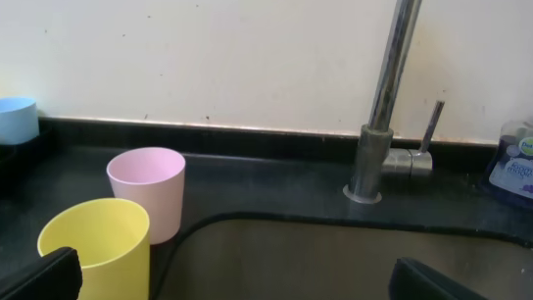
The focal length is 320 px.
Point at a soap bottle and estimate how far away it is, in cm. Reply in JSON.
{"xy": [523, 162], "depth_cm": 39.6}
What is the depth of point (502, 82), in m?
0.44
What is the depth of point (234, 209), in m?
0.38
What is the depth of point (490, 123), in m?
0.46
